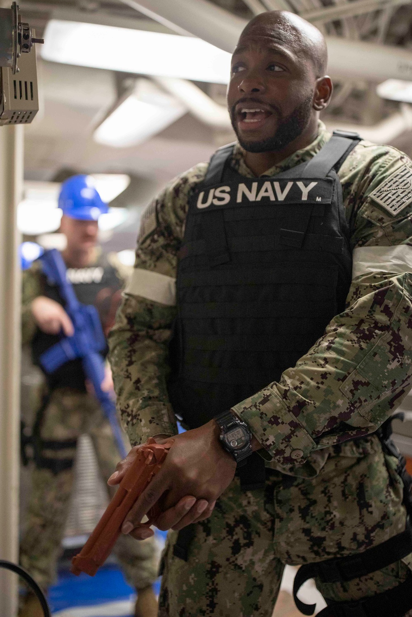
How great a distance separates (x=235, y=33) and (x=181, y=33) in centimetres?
21

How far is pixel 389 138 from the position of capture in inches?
168

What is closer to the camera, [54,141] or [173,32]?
[173,32]

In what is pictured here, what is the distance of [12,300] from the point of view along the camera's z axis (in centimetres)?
204

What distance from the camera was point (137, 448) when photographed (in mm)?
1015

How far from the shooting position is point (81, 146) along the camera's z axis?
189 inches

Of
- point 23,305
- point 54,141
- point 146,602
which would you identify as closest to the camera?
point 146,602

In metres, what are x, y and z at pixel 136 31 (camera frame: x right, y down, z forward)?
(-0.30, -1.22, 2.62)

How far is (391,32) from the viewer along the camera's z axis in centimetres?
389

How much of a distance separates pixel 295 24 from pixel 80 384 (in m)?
2.05

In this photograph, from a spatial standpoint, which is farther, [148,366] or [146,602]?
[146,602]

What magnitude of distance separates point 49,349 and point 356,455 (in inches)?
81.8

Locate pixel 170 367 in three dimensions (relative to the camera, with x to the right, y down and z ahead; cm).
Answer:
(-8, 14, 138)

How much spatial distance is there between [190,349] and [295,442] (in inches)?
14.5

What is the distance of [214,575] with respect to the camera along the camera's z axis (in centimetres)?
119

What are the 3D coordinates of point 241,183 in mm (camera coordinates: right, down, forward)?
(76, -268, 1268)

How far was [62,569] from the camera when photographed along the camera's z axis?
2930 mm

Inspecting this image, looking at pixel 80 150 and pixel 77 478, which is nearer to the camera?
pixel 77 478

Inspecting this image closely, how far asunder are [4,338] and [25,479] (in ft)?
4.69

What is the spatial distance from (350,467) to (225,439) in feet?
1.06

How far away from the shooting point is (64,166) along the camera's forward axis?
18.4 feet

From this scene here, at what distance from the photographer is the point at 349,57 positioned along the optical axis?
2.60 metres

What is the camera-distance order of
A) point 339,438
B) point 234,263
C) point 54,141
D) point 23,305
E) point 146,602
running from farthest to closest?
point 54,141
point 23,305
point 146,602
point 234,263
point 339,438
